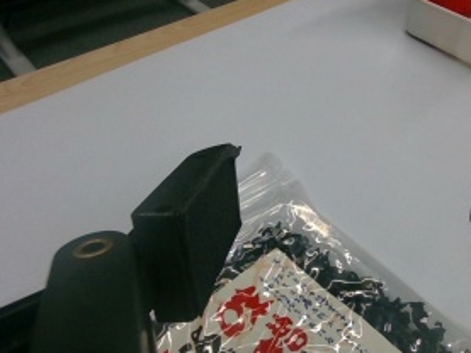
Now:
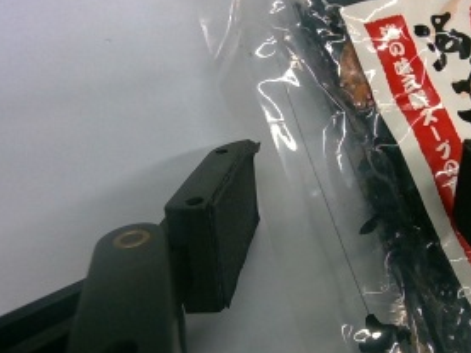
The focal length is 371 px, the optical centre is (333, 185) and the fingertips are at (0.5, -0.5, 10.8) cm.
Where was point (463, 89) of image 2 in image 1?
out of view
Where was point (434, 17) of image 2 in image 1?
[192, 334]
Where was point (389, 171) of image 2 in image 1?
out of view
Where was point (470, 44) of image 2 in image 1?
[219, 339]
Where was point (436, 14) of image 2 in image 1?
[193, 331]
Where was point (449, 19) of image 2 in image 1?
[202, 330]
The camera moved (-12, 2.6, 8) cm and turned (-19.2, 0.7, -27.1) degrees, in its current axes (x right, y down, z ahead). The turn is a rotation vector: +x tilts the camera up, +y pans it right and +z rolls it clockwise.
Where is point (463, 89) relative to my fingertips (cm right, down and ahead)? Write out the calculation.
Match in image 1: out of view, so can't triangulate
Depth ≈ 11.3 cm
Right of the camera = (x - centre x) * depth / focal length = (463 - 333) * 11.3 / 371 = 4.0 cm
Down from the camera = (y - centre y) * depth / focal length = (89 - 185) * 11.3 / 371 = -2.9 cm
From the fingertips = (right, down, depth) - fingertips = (4.0, -2.9, 11.3) - (0.5, -0.5, 10.8) = (3.5, -2.4, 0.5) cm
Between the fingers? no
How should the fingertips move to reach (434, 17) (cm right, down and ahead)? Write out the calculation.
Match in image 1: (192, 334)
Lens distortion: small
Corrected for the turn = (192, 334) rotated by (19.2, -0.7, 27.1) degrees = (171, 130)
Disparity in x = 171 - 434 = -263 px
Pixels from centre = 171 - 333 = -162 px
Depth = (focal length * move right - pixels from centre * move ahead) / disparity = (371 * (-12) - (-162) * 8) / (-263) = (-4452 - (-1296)) / (-263) = -3156 / (-263) = 12.0 cm
Right of the camera = (x - centre x) * depth / focal length = (434 - 333) * 12.0 / 371 = 3.3 cm
Down from the camera = (y - centre y) * depth / focal length = (17 - 185) * 12.0 / 371 = -5.4 cm
From the fingertips = (right, down, depth) - fingertips = (3.3, -5.4, 12.0) - (0.5, -0.5, 10.8) = (2.8, -4.9, 1.2) cm
Between the fingers? no
